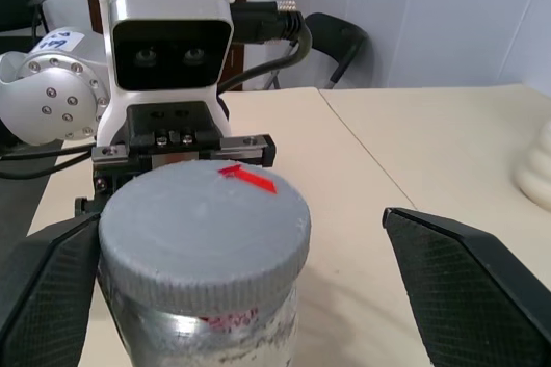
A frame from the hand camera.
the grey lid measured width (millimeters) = 45
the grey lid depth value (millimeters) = 84
